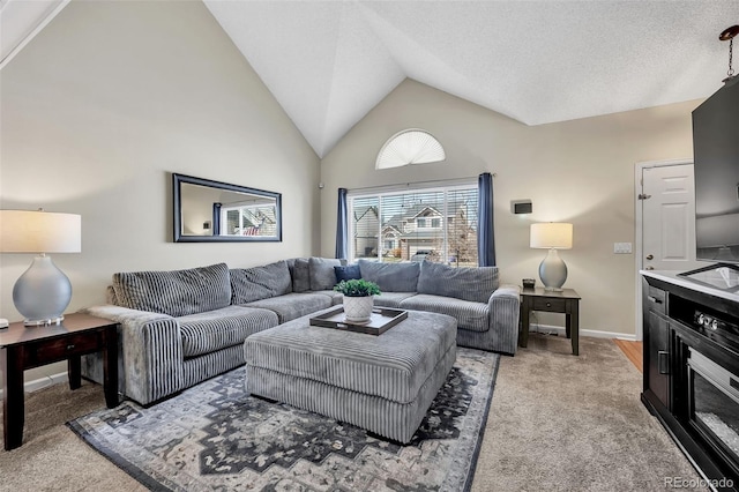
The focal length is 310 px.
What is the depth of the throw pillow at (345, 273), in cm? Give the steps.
Edges: (335, 275), (360, 270)
Real size ≈ 35.8 cm
Size in pixels = sqrt((360 - 335)^2 + (275 - 270)^2) = 25 px
Distance from the camera = focal length * real size / size in pixels = 310 * 35.8 / 25 = 443.9 cm
